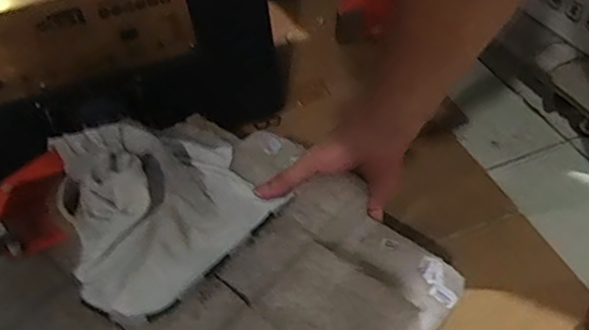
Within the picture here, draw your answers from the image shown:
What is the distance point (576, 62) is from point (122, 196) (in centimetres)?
56.7

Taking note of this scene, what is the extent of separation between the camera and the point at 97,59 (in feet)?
2.25

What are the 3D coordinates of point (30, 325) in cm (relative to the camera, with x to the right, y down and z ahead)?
(-21.7, 13.2, 47.1)

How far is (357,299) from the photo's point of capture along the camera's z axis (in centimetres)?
46.2

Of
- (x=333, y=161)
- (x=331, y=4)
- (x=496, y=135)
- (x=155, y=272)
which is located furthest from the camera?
(x=331, y=4)

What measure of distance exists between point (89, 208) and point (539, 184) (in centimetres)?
53.7

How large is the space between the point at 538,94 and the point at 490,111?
86mm

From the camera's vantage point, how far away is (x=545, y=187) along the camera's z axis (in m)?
0.71

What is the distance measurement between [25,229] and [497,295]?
47.7 centimetres

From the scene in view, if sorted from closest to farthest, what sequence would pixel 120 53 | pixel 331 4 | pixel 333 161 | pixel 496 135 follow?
pixel 333 161 → pixel 120 53 → pixel 496 135 → pixel 331 4

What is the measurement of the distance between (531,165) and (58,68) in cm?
60.1

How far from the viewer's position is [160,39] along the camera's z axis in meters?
0.69

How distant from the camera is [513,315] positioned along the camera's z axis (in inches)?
23.28

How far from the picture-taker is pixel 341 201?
0.53m

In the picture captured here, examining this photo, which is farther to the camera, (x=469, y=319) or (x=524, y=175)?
(x=524, y=175)

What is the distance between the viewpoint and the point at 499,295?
61.0 cm

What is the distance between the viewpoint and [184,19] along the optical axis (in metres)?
0.69

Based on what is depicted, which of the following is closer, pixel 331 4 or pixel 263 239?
pixel 263 239

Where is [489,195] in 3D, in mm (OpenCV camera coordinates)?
(243, 38, 706)

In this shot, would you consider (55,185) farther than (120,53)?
No

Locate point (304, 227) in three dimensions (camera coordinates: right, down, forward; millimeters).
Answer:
(9, 58, 520)

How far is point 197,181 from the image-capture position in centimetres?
53.1

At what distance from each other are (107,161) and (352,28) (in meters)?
0.54
